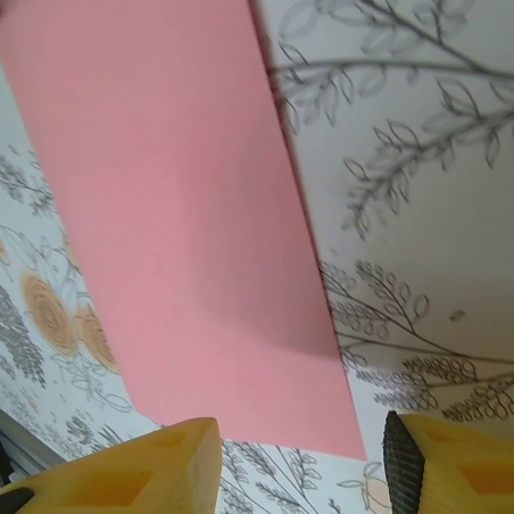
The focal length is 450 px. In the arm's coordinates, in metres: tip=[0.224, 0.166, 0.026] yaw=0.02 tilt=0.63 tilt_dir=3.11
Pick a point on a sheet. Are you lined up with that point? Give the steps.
Sheet: pixel (173, 221)
Going straight down, the gripper lands at: (346, 391)
Offset right in the picture ≈ -0.053 m
Offset up in the picture ≈ 0.033 m
Picture right, in the arm's axes = (cos(yaw), sin(yaw)) = (cos(0.02), sin(0.02)) = (1.000, 0.020)
Picture up, in the arm's axes = (-sin(yaw), cos(yaw)) = (-0.020, 1.000)
Move = offset right × picture right + offset up × picture up = -0.053 × (1.000, 0.020) + 0.033 × (-0.020, 1.000) = (-0.054, 0.032) m
Target = tip + move = (0.224, 0.166) + (-0.054, 0.032) = (0.170, 0.198) m
Distance to move = √((-0.054)² + 0.032²) = 0.063 m
Lined up (within 0.02 m)? 0.063 ≥ 0.02, so no
